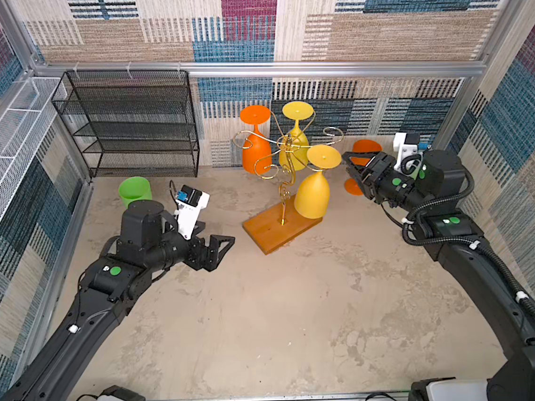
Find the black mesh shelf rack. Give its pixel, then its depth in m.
(126, 123), 1.130 m
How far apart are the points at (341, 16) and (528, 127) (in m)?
0.517
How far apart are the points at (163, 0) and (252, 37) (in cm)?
23.4
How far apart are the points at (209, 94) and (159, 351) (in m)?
0.714
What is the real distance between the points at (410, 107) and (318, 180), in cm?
52.2
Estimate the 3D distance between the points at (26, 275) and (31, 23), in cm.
62.8
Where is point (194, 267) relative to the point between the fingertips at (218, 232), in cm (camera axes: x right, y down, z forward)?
-3.5, 5.7, -8.9
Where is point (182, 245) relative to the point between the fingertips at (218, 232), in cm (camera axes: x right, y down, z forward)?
-5.5, 1.5, -10.3
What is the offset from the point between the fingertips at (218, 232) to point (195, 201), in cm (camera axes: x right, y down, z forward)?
-3.2, -6.4, -10.3
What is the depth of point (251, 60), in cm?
97.9
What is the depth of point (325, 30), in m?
0.919
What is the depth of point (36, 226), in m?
0.969
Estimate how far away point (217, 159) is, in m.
1.247
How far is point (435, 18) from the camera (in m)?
0.901
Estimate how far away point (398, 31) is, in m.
0.925
